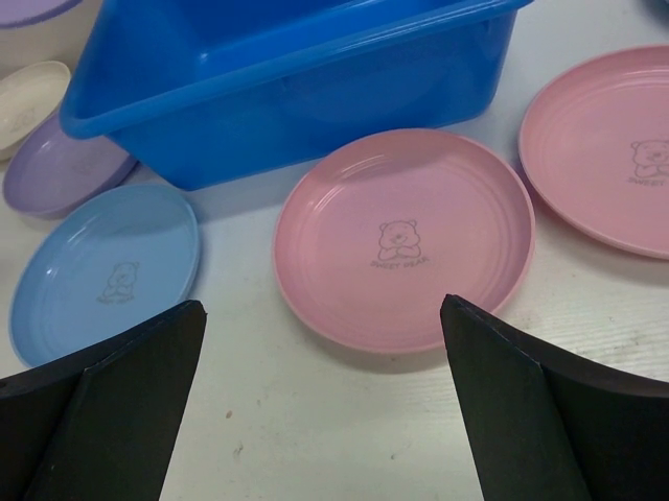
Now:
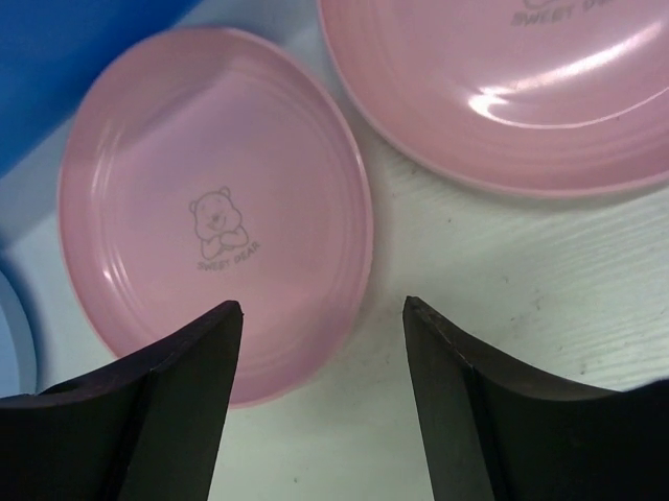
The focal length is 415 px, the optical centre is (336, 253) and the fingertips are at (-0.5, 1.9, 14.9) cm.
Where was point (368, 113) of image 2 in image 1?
[542, 190]
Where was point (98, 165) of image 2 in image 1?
[327, 186]
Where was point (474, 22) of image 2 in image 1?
[604, 175]
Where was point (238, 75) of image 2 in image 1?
[446, 165]
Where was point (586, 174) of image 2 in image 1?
out of view
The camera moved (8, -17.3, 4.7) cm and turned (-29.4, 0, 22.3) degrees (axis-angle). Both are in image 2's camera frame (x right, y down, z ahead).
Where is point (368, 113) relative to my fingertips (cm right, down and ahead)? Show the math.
Match in image 1: (542, 190)
Lens distortion: small
With the camera's turn undone = (542, 190) rotated by (29.4, 0, -22.3) degrees = (506, -177)
Shift in y = -177 - 113 = -290 px
Pixels from centre = -177 - 253 = -430 px
Depth = (focal length * move down - pixels from centre * move ahead) / shift = (415 * (-17.3) - (-430) * 4.7) / (-290) = (-7179.5 - (-2021)) / (-290) = -5158.5 / (-290) = 17.8 cm
Right of the camera = (x - centre x) * depth / focal length = (368 - 336) * 17.8 / 415 = 1.4 cm
Down from the camera = (y - centre y) * depth / focal length = (113 - 253) * 17.8 / 415 = -6.0 cm
From the fingertips = (right, down, depth) - fingertips = (1.4, -6.0, 17.8) - (-0.5, 1.9, 14.9) = (1.9, -7.9, 2.9) cm
Would closing now pinch that exact spot? no
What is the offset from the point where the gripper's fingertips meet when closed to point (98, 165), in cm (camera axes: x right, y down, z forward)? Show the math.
Match in image 1: (327, 186)
Lens distortion: small
With the camera's turn undone = (327, 186) rotated by (29.4, 0, -22.3) degrees = (245, -59)
Shift in y = -59 - 165 = -224 px
Pixels from centre = -59 - 253 = -312 px
Depth = (focal length * move down - pixels from centre * move ahead) / shift = (415 * (-17.3) - (-312) * 4.7) / (-224) = (-7179.5 - (-1466.4)) / (-224) = -5713.1 / (-224) = 25.5 cm
Right of the camera: about -14.8 cm
Down from the camera: about -5.5 cm
From the fingertips = (right, down, depth) - fingertips = (-14.8, -5.5, 25.5) - (-0.5, 1.9, 14.9) = (-14.3, -7.4, 10.6) cm
Would closing now pinch that exact spot? no
